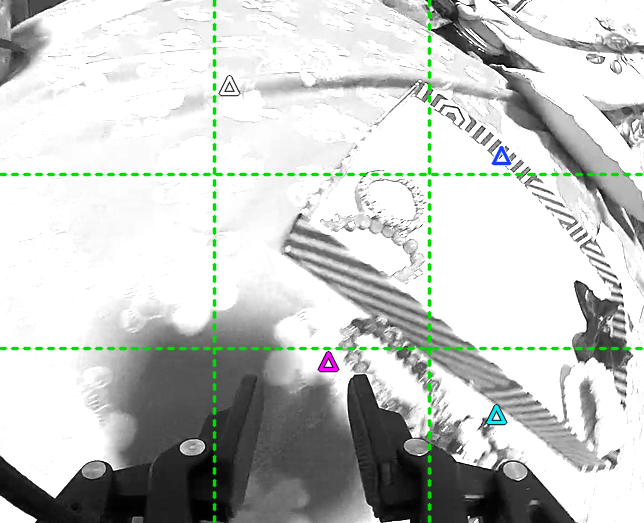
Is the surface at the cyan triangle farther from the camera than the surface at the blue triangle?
No.
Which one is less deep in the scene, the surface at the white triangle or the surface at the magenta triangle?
The surface at the magenta triangle.
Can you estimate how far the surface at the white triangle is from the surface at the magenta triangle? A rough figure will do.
About 8 in.
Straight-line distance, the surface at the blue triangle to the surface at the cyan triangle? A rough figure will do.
About 9 in.
